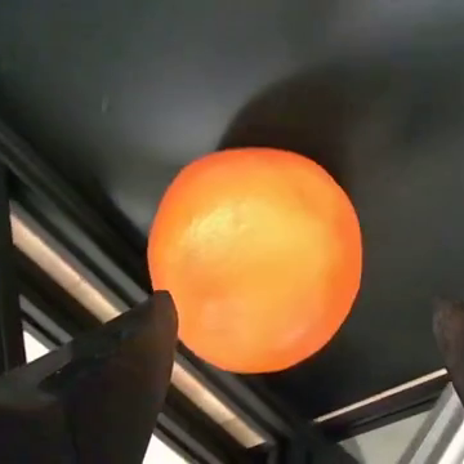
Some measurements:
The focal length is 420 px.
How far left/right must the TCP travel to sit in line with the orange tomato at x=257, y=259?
Looks like 1.4cm left.

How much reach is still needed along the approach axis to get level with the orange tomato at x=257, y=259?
About 1.1cm along the axis.

